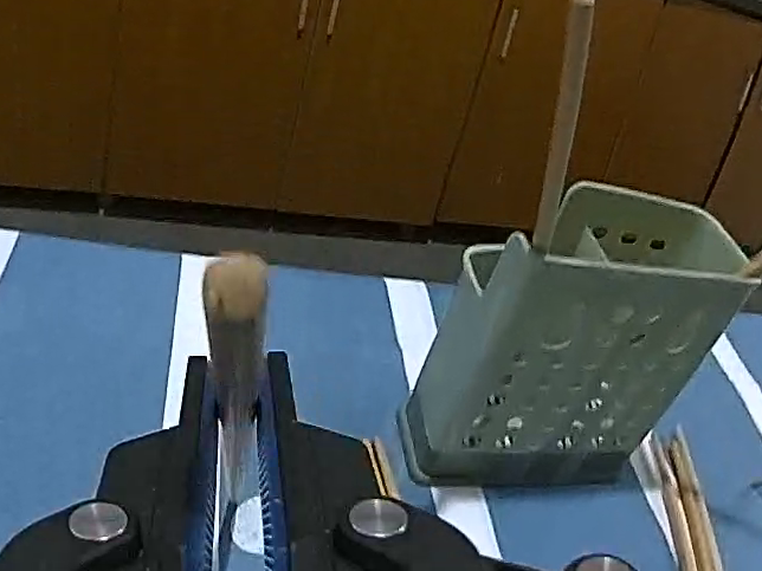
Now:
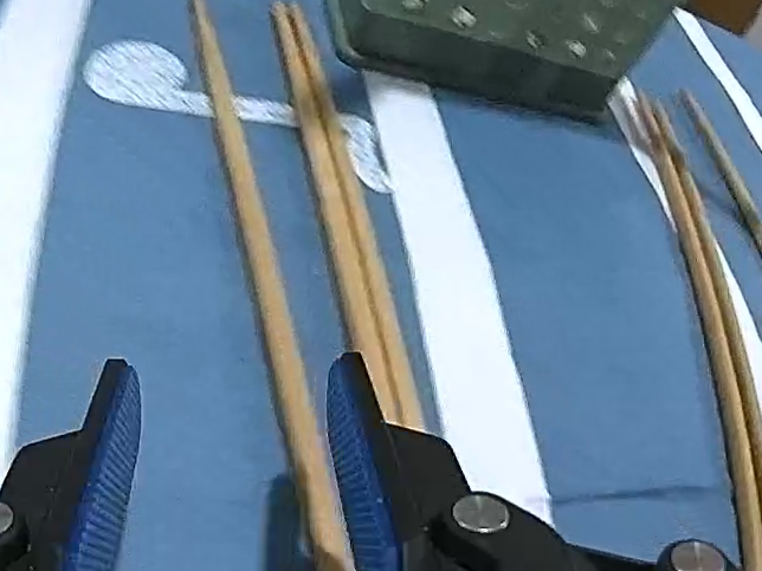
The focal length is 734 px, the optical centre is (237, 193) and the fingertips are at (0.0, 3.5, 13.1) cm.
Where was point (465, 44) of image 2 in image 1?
[510, 457]
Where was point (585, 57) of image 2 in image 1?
[605, 443]
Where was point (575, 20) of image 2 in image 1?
[596, 424]
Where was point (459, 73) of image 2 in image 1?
[506, 475]
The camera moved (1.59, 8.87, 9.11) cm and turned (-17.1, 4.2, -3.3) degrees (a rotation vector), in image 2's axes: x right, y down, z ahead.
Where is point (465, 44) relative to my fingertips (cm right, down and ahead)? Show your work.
In image 1: (510, 457)
Lens distortion: too large to triangulate
Depth ≈ 26.2 cm
Right of the camera ≈ 8.5 cm
Down from the camera ≈ -5.6 cm
From the fingertips = (right, down, depth) - fingertips = (8.5, -5.6, 26.2) - (0.0, 3.5, 13.1) = (8.5, -9.1, 13.1) cm
Is that point where the fingertips would close? no
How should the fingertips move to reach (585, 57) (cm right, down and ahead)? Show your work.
In image 1: (605, 443)
Lens distortion: too large to triangulate
Depth ≈ 26.6 cm
Right of the camera ≈ 13.9 cm
Down from the camera ≈ -5.5 cm
From the fingertips = (right, down, depth) - fingertips = (13.9, -5.5, 26.6) - (0.0, 3.5, 13.1) = (13.9, -9.0, 13.5) cm
Is that point where the fingertips would close? no
